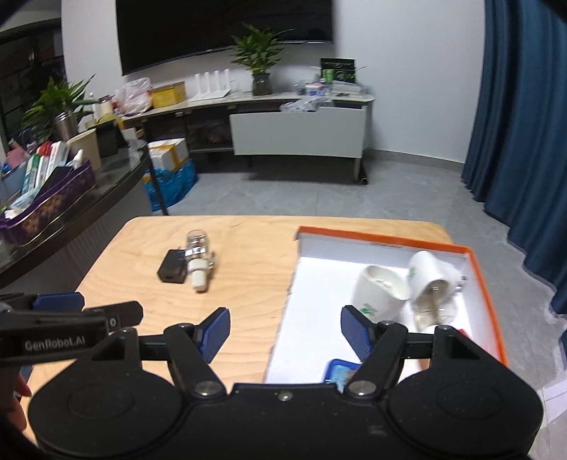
The vector from the surface at (221,153) to the surface at (89,122) has a length of 1.0 metres.
The surface at (277,296) and the surface at (410,98) differ in depth, and the closer of them is the surface at (277,296).
From the lens, the surface at (221,153) is about 1.6 metres away.
Looking through the camera, the surface at (59,239) is about 0.3 metres away.
